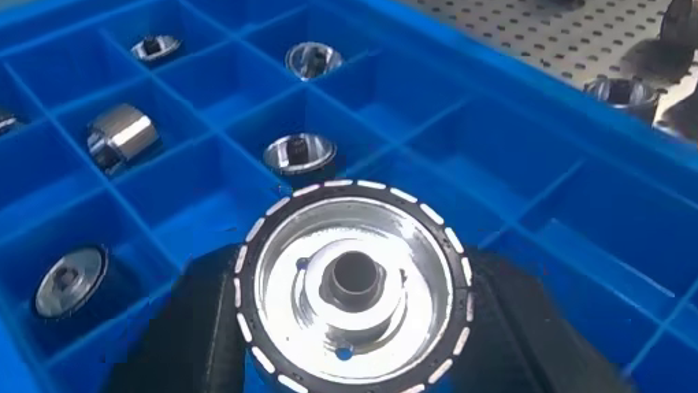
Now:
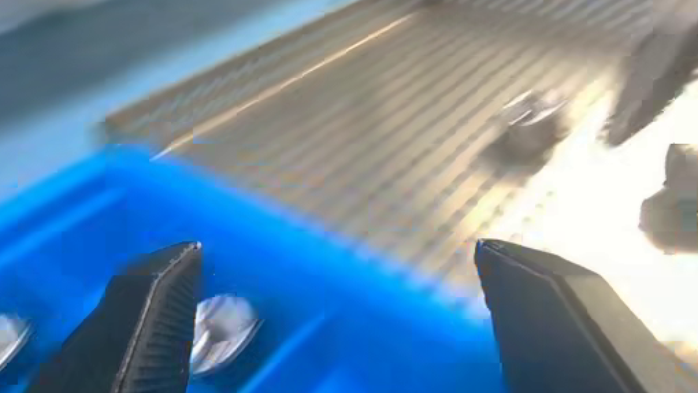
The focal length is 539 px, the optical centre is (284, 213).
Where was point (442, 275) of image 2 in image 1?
hidden
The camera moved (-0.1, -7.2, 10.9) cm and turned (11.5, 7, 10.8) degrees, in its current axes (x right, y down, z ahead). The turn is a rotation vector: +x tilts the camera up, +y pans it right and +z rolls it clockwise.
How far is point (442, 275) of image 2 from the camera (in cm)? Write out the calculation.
Same point in image 1: hidden, so can't triangulate
Depth by eye: about 25.5 cm
